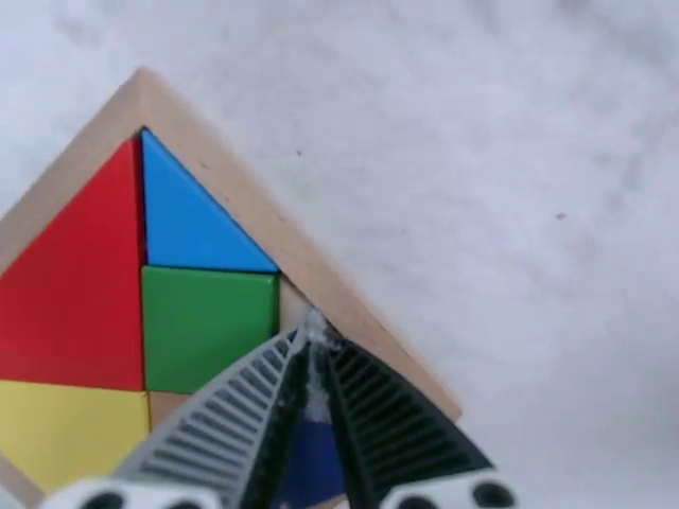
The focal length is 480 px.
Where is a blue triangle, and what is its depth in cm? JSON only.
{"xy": [192, 227], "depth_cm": 12.0}
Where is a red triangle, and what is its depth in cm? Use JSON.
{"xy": [74, 287], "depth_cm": 12.7}
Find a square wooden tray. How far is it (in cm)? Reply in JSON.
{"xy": [213, 169], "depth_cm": 11.8}
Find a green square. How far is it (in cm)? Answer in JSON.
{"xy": [207, 330], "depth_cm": 12.5}
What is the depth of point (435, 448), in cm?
8.7
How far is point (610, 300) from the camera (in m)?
0.123
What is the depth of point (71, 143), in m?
0.120
